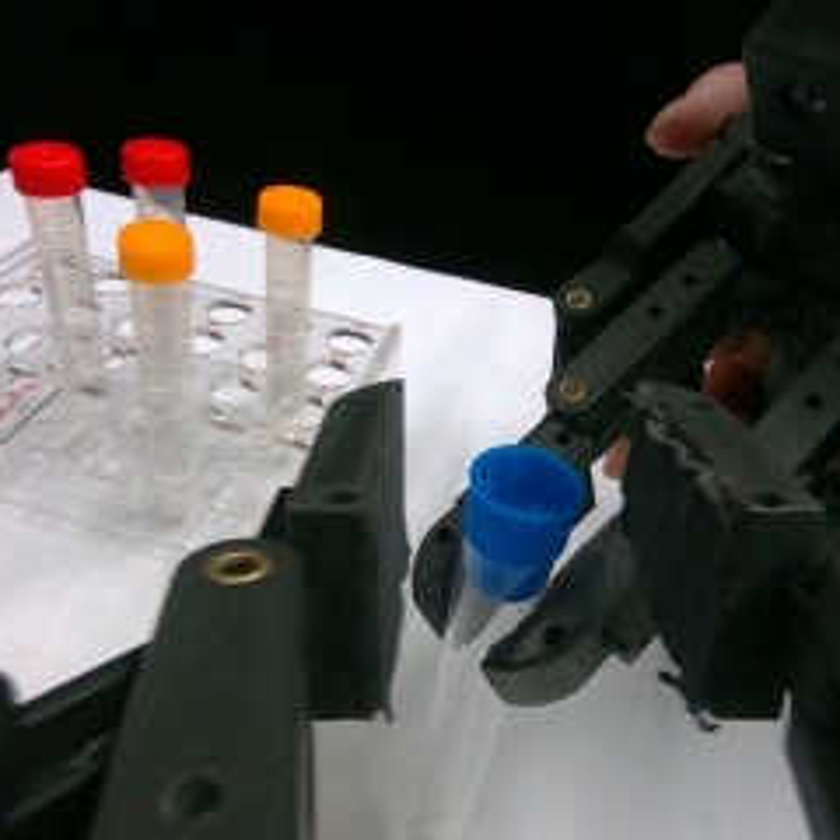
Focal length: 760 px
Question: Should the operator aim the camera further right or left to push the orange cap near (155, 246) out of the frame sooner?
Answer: Right

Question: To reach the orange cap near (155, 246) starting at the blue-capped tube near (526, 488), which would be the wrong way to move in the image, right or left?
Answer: Right

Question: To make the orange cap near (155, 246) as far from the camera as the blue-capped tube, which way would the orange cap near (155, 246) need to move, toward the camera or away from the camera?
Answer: Toward the camera

